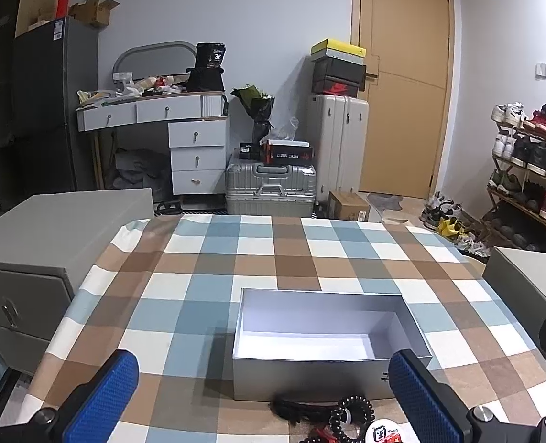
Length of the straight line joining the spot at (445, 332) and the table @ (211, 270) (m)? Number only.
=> 0.36
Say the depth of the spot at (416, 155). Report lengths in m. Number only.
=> 2.22
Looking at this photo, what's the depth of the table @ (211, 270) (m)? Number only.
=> 0.44
